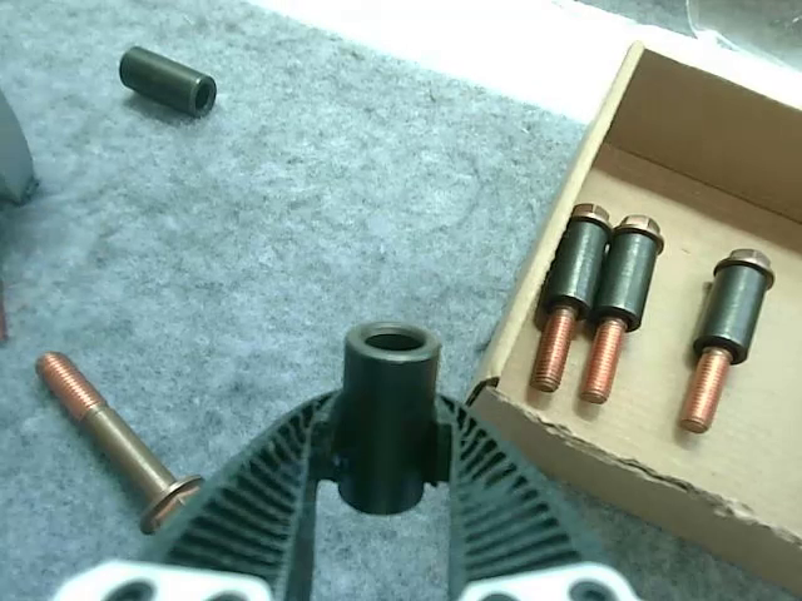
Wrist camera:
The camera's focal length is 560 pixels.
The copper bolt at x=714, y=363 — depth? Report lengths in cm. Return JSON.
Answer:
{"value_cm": 19.8}
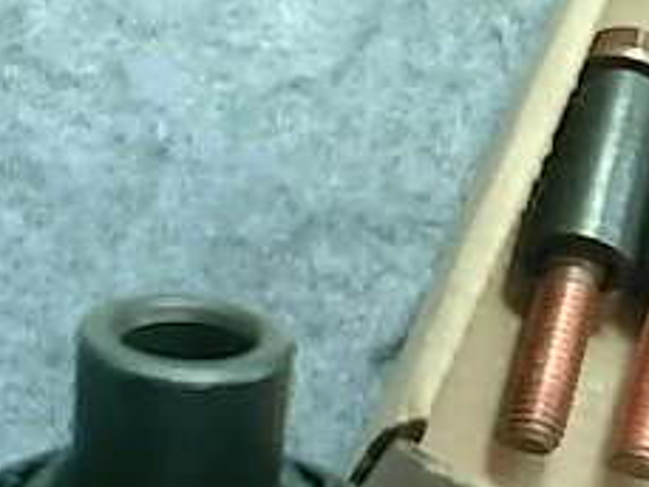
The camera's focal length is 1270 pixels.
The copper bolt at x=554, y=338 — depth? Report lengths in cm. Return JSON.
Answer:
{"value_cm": 19.7}
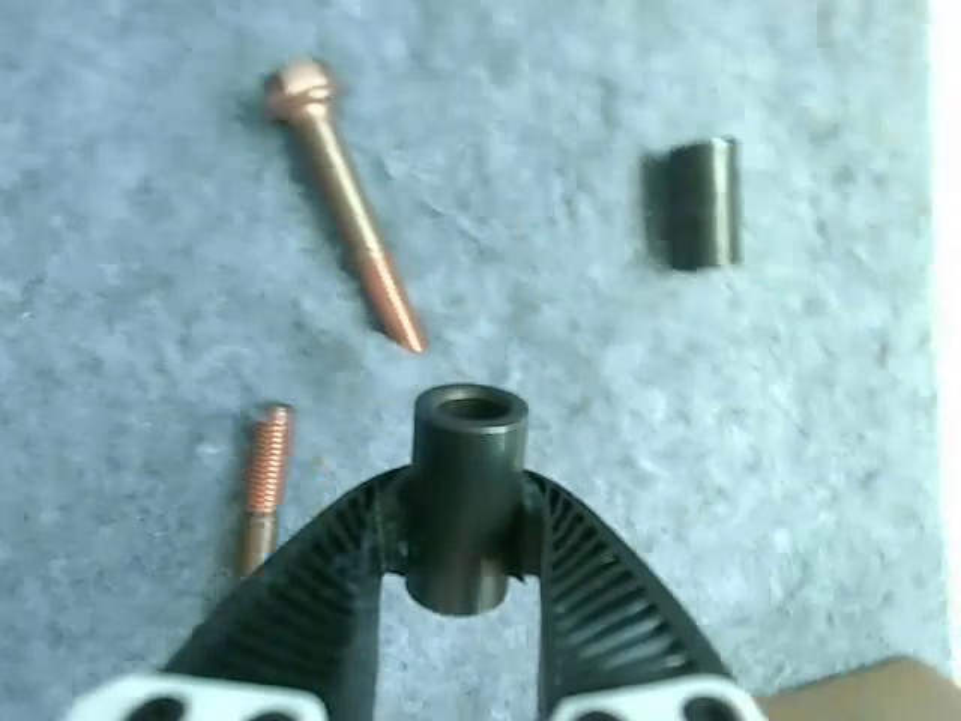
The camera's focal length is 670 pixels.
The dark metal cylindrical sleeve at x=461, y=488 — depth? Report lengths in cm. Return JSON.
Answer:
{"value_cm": 10.8}
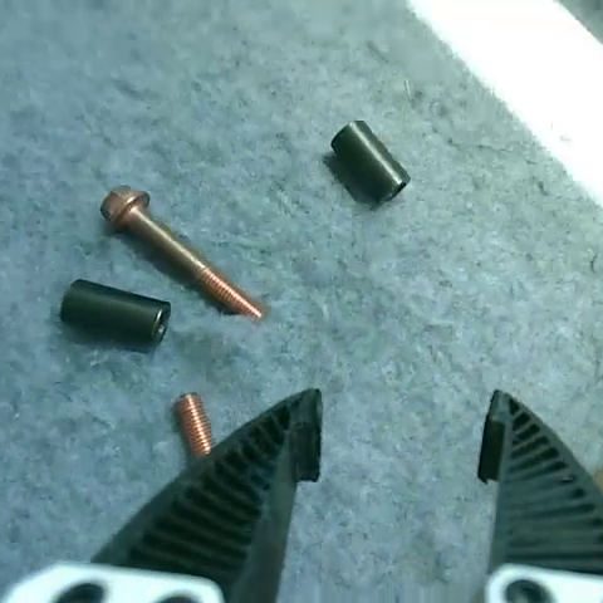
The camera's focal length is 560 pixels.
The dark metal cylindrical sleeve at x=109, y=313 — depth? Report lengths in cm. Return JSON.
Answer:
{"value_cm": 20.8}
